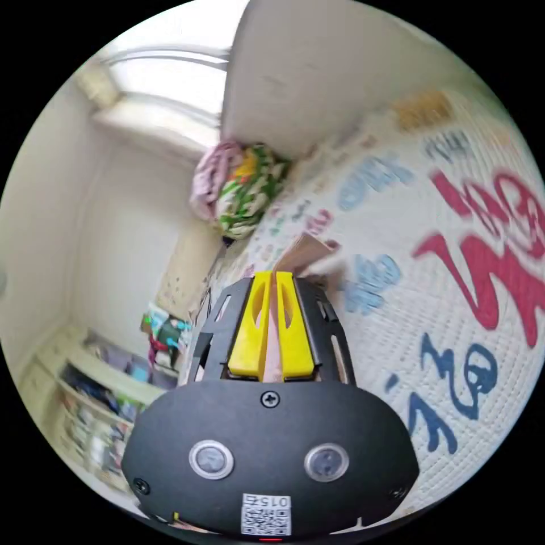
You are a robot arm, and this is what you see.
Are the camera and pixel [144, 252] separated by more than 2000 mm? yes
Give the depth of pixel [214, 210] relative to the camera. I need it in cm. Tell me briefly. Pixel [214, 210] has a depth from the camera of 145.9 cm.
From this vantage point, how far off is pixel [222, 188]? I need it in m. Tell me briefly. Measured from the camera, pixel [222, 188] is 1.381 m away.
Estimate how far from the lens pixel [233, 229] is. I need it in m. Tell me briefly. Looking through the camera, pixel [233, 229] is about 1.406 m away.
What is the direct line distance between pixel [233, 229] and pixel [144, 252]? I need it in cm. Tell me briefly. Pixel [144, 252] lies at a distance from pixel [233, 229] of about 256.6 cm.
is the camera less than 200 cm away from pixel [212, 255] no
